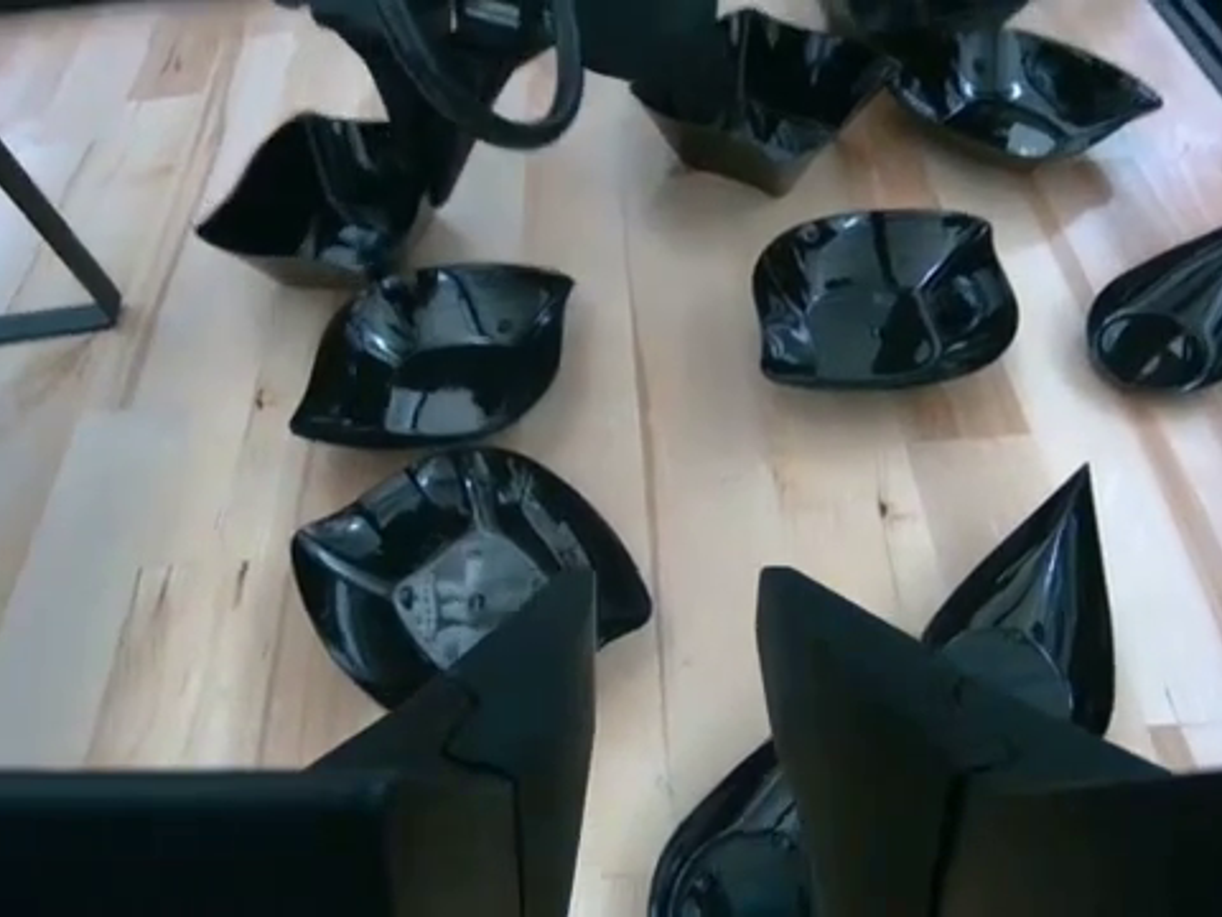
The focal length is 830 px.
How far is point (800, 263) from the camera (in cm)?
30.1
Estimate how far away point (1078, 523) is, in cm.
24.0
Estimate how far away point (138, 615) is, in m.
0.273
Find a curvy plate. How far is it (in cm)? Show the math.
Position in the image: (464, 569)
Edges: (310, 612), (605, 523)
Span in the image = sqrt((605 - 310)**2 + (612 - 523)**2) = 308 px
True span ~ 9.1 cm
Distance from the camera = focal length * true span / span in the image = 830 * 9.1 / 308 = 24.5 cm
